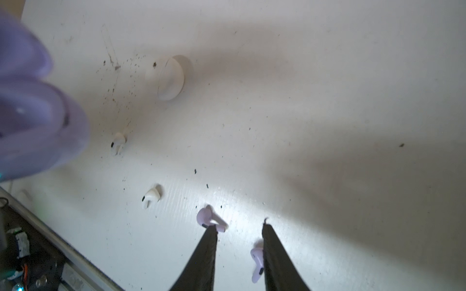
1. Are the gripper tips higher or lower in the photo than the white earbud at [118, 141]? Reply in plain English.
The gripper tips are lower in the photo.
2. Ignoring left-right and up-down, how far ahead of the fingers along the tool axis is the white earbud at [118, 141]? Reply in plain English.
The approach depth from the fingertips to the white earbud at [118, 141] is about 13.2 cm.
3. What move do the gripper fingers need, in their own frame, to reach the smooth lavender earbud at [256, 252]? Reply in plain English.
The gripper-frame move from the fingertips to the smooth lavender earbud at [256, 252] is 1.7 cm right, 6.4 cm down and 2.8 cm forward.
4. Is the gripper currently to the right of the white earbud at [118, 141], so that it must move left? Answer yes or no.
yes
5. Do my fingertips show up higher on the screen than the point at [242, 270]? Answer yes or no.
Yes.
